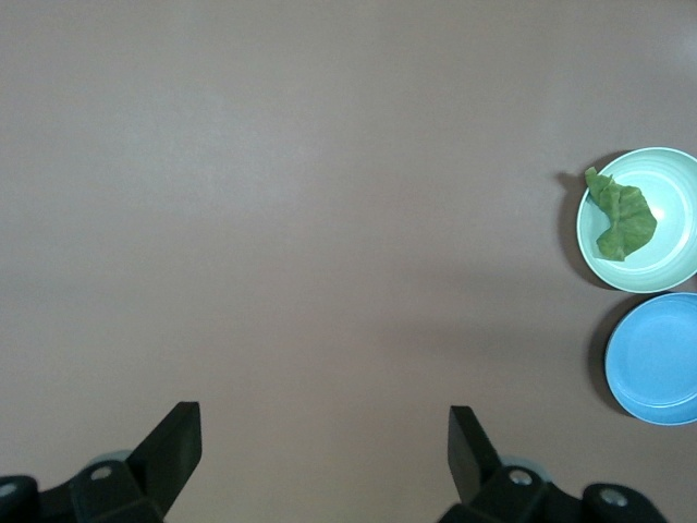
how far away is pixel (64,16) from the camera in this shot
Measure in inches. 22.3 inches
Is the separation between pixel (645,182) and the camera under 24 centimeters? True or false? False
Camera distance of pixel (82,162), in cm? 58.9 centimeters
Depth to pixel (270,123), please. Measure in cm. 58.2 centimeters
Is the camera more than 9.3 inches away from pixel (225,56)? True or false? True
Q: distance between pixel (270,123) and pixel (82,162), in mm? 273 millimeters
